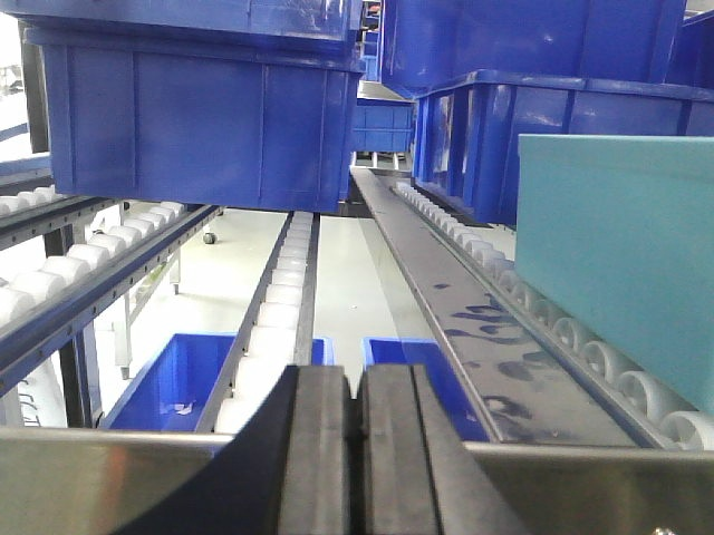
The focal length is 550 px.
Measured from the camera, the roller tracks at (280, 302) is 37 cm away.
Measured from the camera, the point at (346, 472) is 8 cm away.
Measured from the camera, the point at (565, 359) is 28 cm away.
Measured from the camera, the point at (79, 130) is 58 cm away.
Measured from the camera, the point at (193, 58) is 56 cm away.
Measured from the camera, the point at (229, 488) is 7 cm away.
